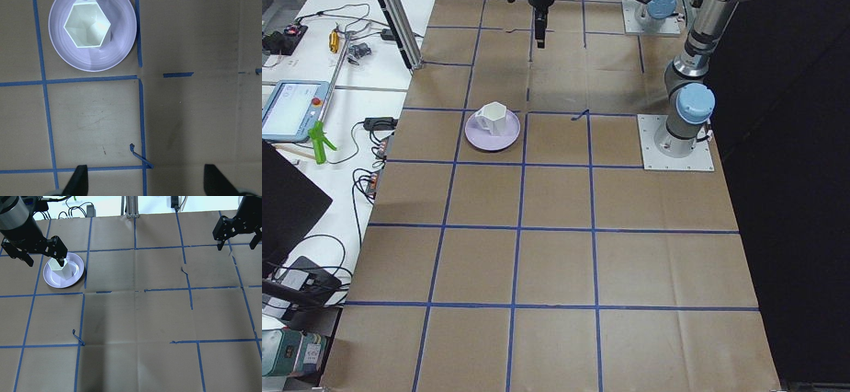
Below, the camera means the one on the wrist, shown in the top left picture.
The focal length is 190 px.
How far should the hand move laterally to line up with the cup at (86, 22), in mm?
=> 113 millimetres left
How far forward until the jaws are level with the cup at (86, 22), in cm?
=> around 28.5 centimetres
